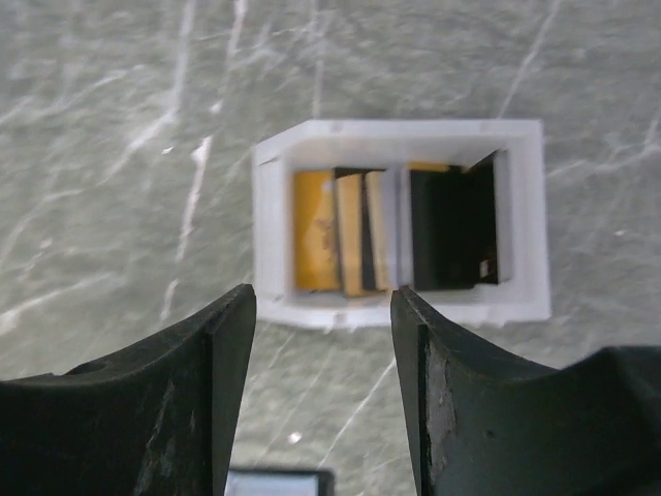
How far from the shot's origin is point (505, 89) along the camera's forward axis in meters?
0.325

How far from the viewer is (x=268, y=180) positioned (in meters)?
0.275

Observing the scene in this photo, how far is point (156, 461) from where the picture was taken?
2.80 inches

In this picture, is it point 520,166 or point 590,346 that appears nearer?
point 520,166

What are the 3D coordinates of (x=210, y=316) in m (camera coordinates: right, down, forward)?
(-0.036, 0.020, 0.114)

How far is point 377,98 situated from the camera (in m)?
0.320

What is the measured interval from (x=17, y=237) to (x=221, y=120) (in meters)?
0.178

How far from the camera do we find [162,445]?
73 mm

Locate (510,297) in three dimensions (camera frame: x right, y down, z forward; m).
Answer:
(0.107, 0.032, 0.251)

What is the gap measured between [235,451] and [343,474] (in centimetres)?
8.3

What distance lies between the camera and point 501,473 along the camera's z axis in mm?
59

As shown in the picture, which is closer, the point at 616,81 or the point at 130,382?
the point at 130,382

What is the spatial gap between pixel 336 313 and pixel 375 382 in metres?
0.103

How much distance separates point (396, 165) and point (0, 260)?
0.306 m

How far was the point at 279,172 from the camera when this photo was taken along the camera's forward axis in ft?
0.891

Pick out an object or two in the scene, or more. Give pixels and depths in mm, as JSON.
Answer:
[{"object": "white box", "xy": [404, 129], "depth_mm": 242}]

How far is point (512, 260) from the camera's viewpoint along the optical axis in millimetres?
257

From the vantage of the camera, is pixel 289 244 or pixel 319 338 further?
pixel 319 338
